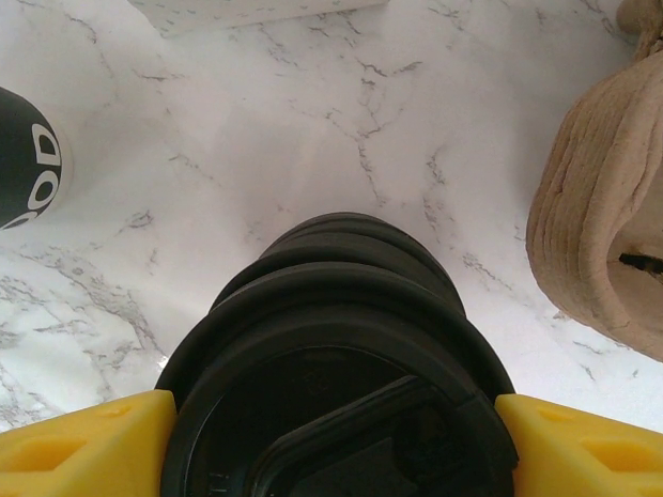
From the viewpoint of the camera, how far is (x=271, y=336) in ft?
0.270

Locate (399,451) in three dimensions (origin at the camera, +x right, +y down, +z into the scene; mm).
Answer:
(14, 40, 83)

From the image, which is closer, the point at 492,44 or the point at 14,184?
the point at 14,184

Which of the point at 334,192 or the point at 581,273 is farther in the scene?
the point at 334,192

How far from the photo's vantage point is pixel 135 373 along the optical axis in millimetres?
226

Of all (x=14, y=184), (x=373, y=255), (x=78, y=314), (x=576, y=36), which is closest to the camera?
(x=373, y=255)

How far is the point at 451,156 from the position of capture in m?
0.207

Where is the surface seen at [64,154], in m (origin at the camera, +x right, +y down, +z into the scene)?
(-0.130, -0.046, 0.205)

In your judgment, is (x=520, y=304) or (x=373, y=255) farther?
(x=520, y=304)

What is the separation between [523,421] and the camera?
0.255 feet

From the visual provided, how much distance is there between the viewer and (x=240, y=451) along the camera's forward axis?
0.086m

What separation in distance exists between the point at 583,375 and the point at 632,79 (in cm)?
15.3

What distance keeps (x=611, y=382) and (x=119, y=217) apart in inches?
10.68

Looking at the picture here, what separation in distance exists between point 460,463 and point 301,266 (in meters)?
0.053

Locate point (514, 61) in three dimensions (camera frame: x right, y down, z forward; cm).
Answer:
(8.8, -9.0, 20.1)

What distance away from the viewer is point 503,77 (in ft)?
0.662

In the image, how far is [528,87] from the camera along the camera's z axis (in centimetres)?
20.2

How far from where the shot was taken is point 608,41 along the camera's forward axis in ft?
0.651

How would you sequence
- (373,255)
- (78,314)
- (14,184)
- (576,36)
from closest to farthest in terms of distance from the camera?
1. (373,255)
2. (14,184)
3. (576,36)
4. (78,314)

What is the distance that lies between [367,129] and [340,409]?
153 millimetres

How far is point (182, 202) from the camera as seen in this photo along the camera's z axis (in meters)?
0.214

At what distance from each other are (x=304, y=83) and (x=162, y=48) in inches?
2.82
